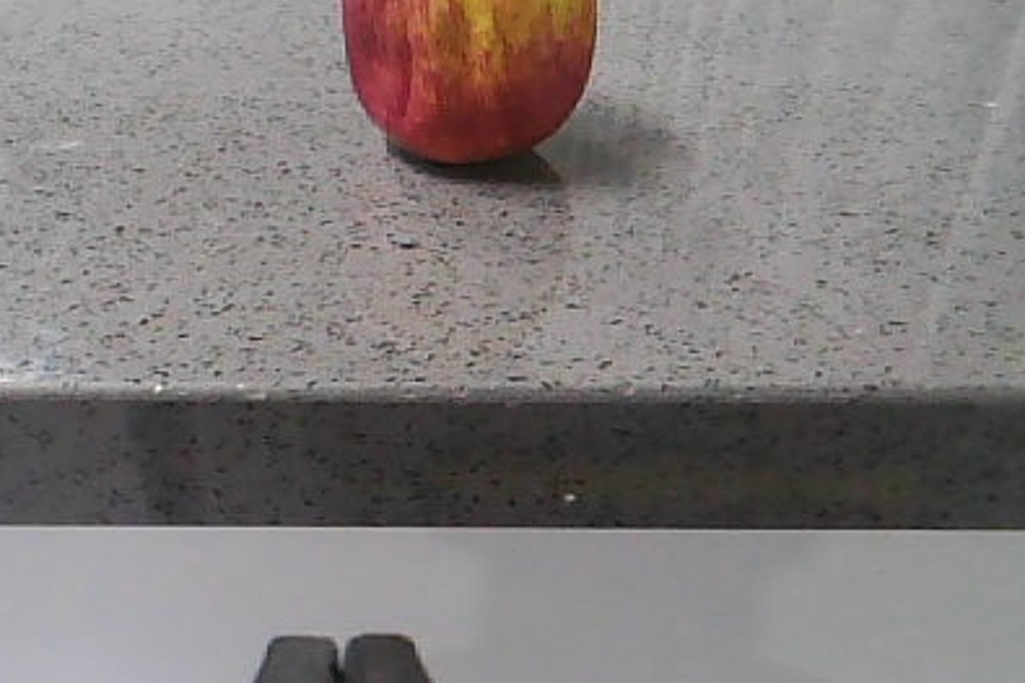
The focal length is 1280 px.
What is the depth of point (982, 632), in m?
0.317
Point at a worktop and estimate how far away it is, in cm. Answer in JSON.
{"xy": [37, 216], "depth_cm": 34.8}
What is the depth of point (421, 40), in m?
0.344
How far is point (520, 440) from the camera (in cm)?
28.7
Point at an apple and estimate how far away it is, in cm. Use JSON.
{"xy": [468, 24], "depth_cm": 33.8}
